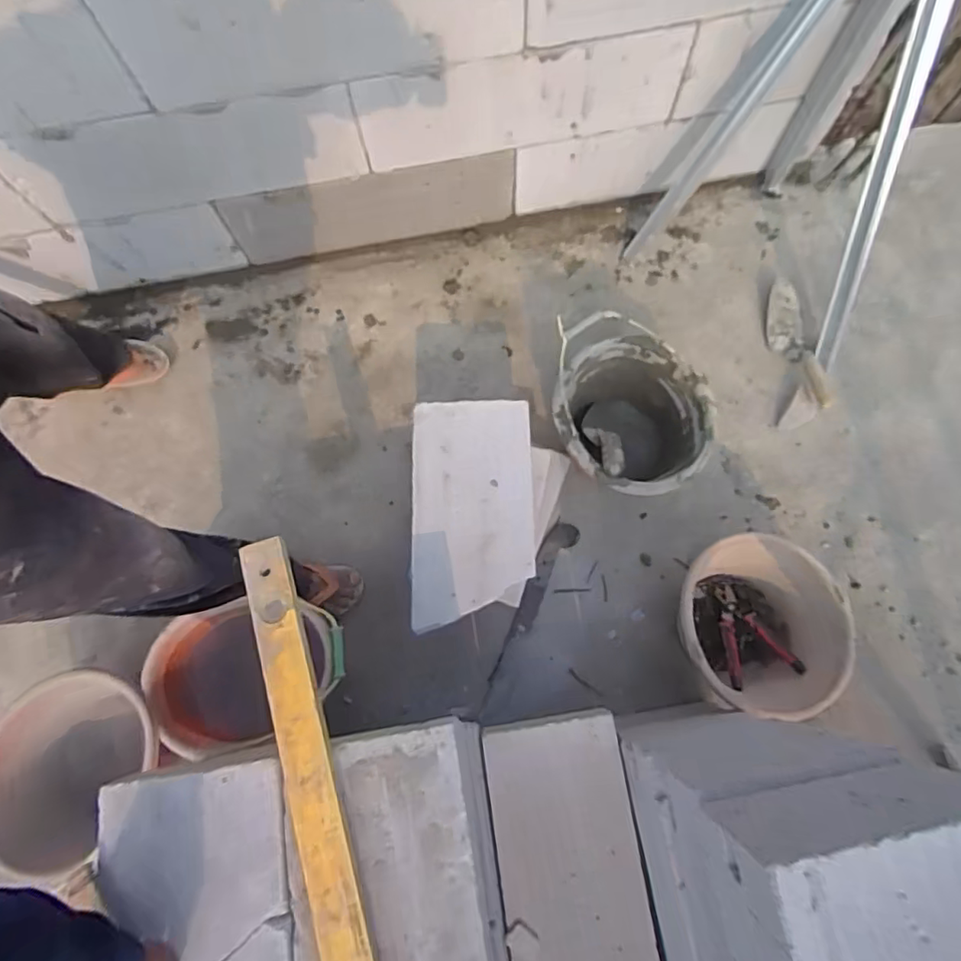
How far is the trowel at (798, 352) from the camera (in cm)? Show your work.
Edges: (775, 279), (820, 409)
Real size ~ 29.7 cm
Apparent size = sqrt((820 - 775)**2 + (409 - 279)**2) = 138 px
Focal length ~ 590 px
Depth = focal length * real size / apparent size = 590 * 29.7 / 138 = 127.0 cm
